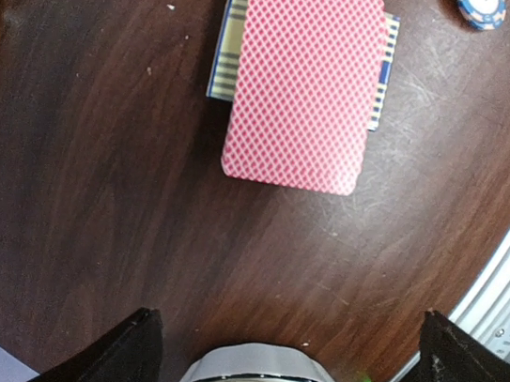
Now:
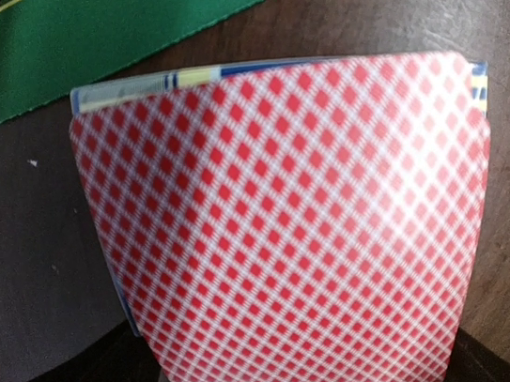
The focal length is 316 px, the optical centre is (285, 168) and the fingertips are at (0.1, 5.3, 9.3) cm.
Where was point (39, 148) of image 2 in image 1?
[179, 1]
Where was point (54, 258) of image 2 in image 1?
[153, 62]
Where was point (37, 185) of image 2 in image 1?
[167, 18]
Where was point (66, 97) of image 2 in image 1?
out of view
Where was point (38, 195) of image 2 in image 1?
[164, 24]
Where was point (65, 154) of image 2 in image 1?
[193, 9]
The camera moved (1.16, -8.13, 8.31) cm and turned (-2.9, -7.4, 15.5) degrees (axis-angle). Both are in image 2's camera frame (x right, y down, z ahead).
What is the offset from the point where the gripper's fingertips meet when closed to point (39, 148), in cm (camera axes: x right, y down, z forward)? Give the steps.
Same point in image 1: (179, 1)
Lens distortion: too large to triangulate
Estimated depth ≈ 7.8 cm
Right of the camera ≈ -7.6 cm
Down from the camera ≈ -0.6 cm
Offset = (right, down, depth) - fingertips = (-7.6, -0.6, 7.8) - (0.1, 5.3, 9.3) = (-7.7, -5.9, -1.5) cm
Between the fingers? no
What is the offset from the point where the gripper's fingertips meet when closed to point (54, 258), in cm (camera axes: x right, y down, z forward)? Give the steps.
Same point in image 1: (153, 62)
Lens distortion: too large to triangulate
Estimated depth ≈ 8.8 cm
Right of the camera ≈ -8.1 cm
Down from the camera ≈ 3.2 cm
Offset = (right, down, depth) - fingertips = (-8.1, 3.2, 8.8) - (0.1, 5.3, 9.3) = (-8.2, -2.1, -0.5) cm
Between the fingers? no
